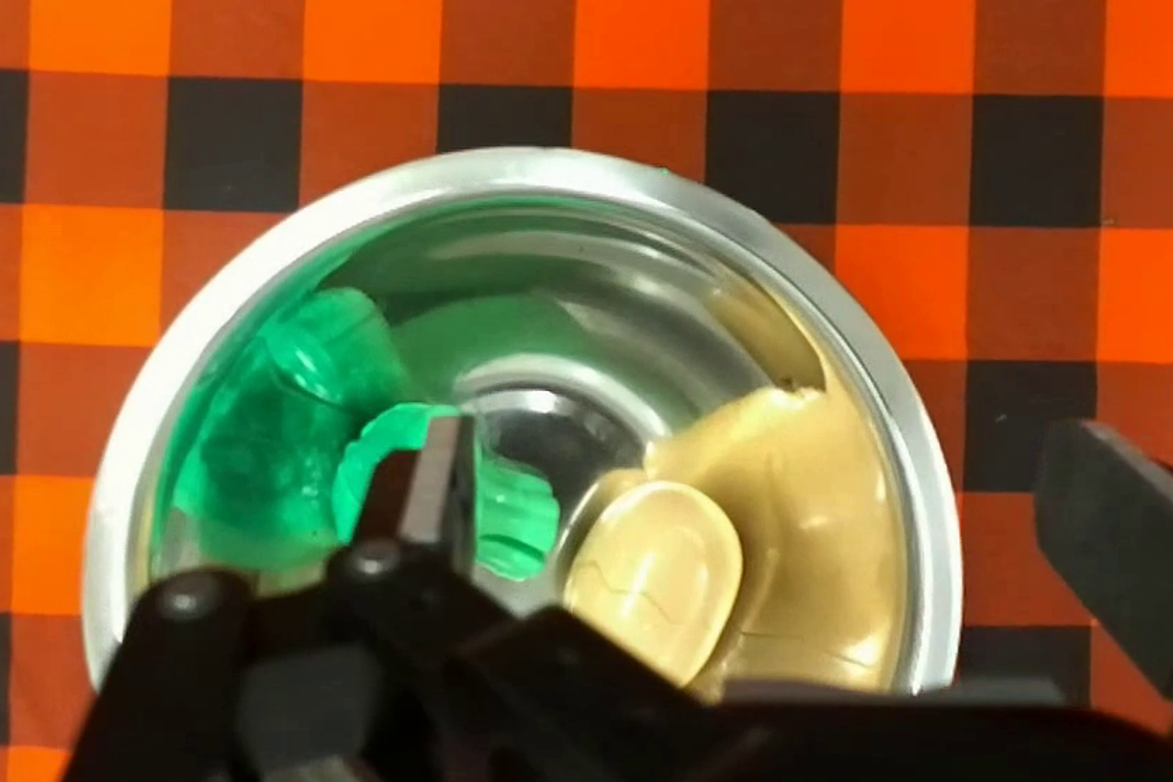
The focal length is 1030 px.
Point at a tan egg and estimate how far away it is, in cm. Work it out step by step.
Location: (660, 560)
Endpoints: (595, 523), (727, 616)
Span in the image = √((727 − 595)² + (616 − 523)²) = 161 px
Real span ≈ 4.2 cm
Distance = focal length × real span ÷ span in the image = 1030 × 4.2 ÷ 161 = 26.9 cm
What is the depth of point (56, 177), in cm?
31.1
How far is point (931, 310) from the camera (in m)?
0.32
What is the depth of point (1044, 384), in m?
0.32
